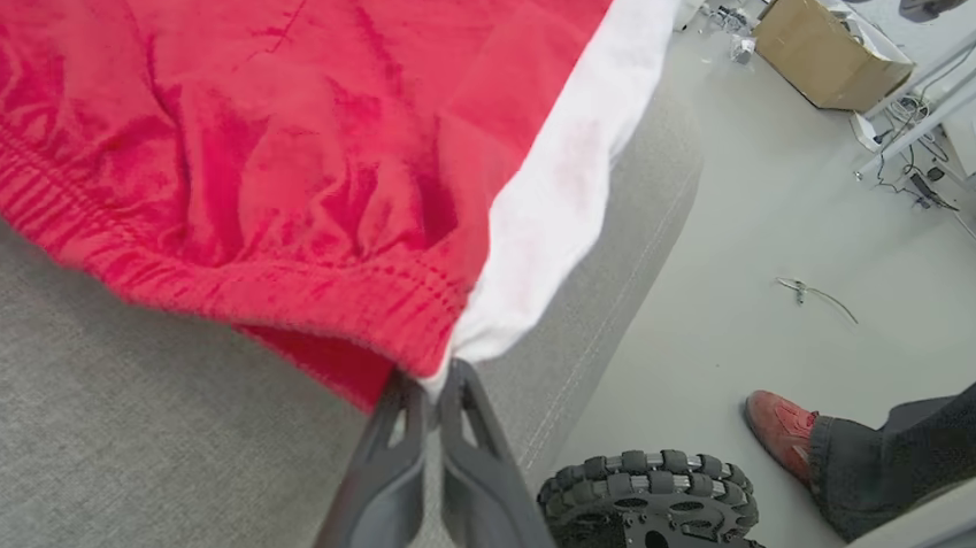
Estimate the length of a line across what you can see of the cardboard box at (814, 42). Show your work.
Physical size ~ 50.5 cm
Edge pixels: (769, 6), (882, 97)
Size in pixels = sqrt((882 - 769)**2 + (97 - 6)**2) = 145 px
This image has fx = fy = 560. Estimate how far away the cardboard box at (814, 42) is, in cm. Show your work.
Distance from the camera = focal length * physical size / size in pixels = 560 * 50.5 / 145 = 195.0 cm
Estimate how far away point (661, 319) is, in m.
0.904
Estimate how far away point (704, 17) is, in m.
1.952
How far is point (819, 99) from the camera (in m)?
1.915
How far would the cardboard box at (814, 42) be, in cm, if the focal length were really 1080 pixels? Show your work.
Distance from the camera = focal length * physical size / size in pixels = 1080 * 50.5 / 145 = 376.1 cm
